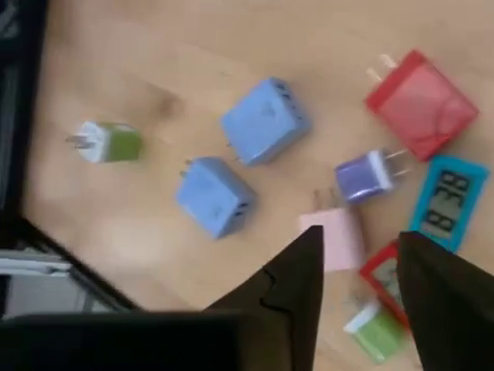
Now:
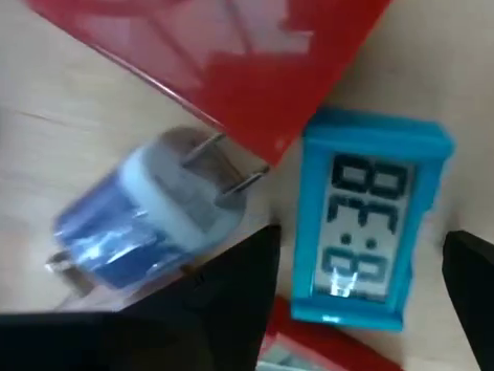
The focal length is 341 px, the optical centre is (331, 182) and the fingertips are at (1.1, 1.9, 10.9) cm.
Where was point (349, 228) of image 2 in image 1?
[442, 201]
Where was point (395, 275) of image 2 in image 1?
[457, 228]
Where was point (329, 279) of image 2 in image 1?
[427, 223]
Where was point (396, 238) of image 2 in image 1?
[460, 210]
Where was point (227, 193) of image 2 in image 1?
[395, 176]
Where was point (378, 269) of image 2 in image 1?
[450, 224]
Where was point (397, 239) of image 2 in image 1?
[461, 211]
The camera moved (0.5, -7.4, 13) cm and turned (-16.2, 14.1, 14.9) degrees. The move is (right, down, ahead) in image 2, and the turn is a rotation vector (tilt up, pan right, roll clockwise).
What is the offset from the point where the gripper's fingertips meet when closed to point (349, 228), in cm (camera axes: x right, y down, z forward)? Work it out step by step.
Match in image 1: (442, 201)
Lens distortion: small
With the camera's turn undone = (442, 201) rotated by (16.2, -14.1, -14.9) degrees = (346, 87)
Shift in y = 87 − 228 = -141 px
Pixels from centre = 87 − 182 = -95 px
Depth = (focal length × move down − pixels from centre × move ahead) / shift = (341 × (-7.4) − (-95) × 13) / (-141) = (-2523.4 − (-1235)) / (-141) = -1288.4 / (-141) = 9.1 cm
Right of the camera = (x − centre x) × depth / focal length = (349 − 331) × 9.1 / 341 = 0.5 cm
Down from the camera = (y − centre y) × depth / focal length = (228 − 182) × 9.1 / 341 = 1.2 cm
From the fingertips = (right, down, depth) − fingertips = (0.5, 1.2, 9.1) − (1.1, 1.9, 10.9) = (-0.6, -0.7, -1.8) cm
Between the fingers? maybe
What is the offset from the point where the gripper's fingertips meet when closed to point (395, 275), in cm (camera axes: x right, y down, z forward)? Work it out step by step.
Match in image 1: (457, 228)
Lens distortion: small
With the camera's turn undone = (457, 228) rotated by (16.2, -14.1, -14.9) degrees = (364, 110)
Shift in y = 110 − 275 = -165 px
Pixels from centre = 110 − 182 = -72 px
Depth = (focal length × move down − pixels from centre × move ahead) / shift = (341 × (-7.4) − (-72) × 13) / (-165) = (-2523.4 − (-936)) / (-165) = -1587.4 / (-165) = 9.6 cm
Right of the camera = (x − centre x) × depth / focal length = (395 − 331) × 9.6 / 341 = 1.8 cm
Down from the camera = (y − centre y) × depth / focal length = (275 − 182) × 9.6 / 341 = 2.6 cm
From the fingertips = (right, down, depth) − fingertips = (1.8, 2.6, 9.6) − (1.1, 1.9, 10.9) = (0.7, 0.7, -1.3) cm
Between the fingers? yes
